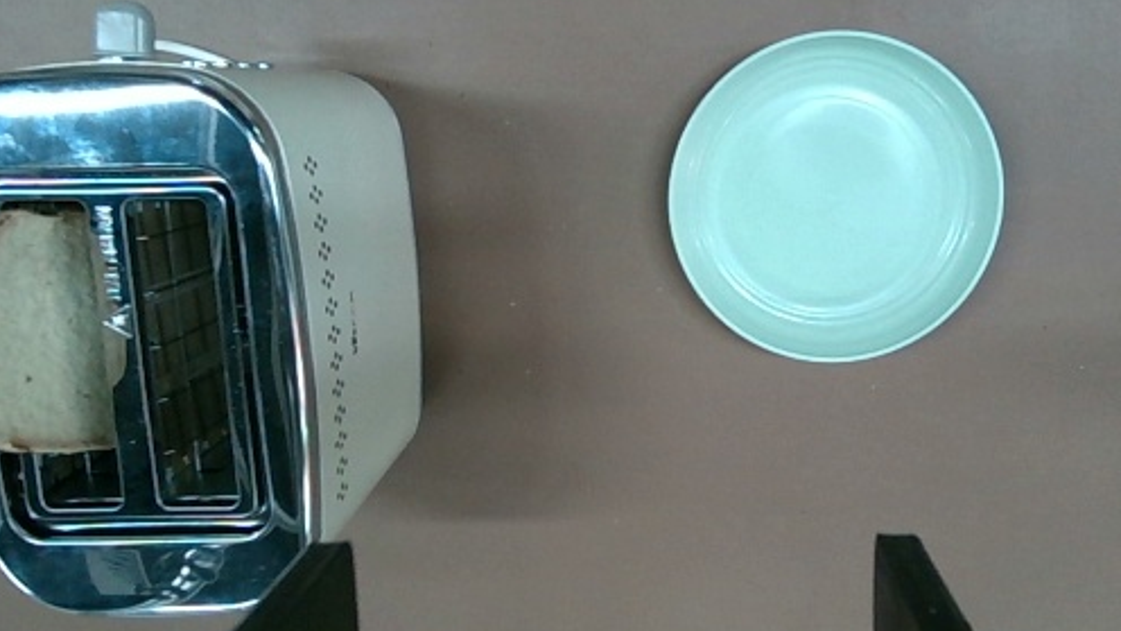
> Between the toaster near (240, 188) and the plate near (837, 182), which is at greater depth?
the plate
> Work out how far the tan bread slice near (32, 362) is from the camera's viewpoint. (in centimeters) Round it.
36 centimeters
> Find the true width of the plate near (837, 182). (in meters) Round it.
0.20 meters
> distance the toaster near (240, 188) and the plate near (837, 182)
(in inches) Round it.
13 inches
